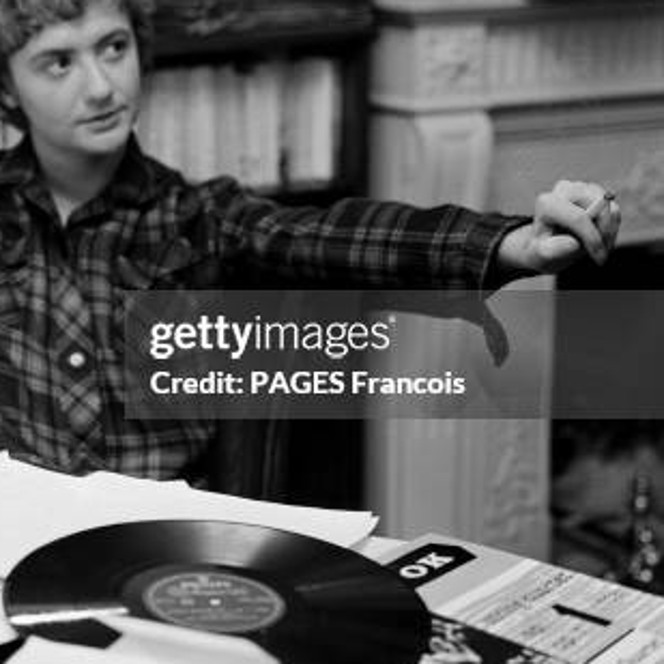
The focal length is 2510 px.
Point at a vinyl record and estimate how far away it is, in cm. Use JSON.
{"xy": [231, 596], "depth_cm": 173.5}
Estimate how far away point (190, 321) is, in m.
2.676
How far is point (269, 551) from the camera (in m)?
1.791
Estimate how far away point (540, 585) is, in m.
1.791
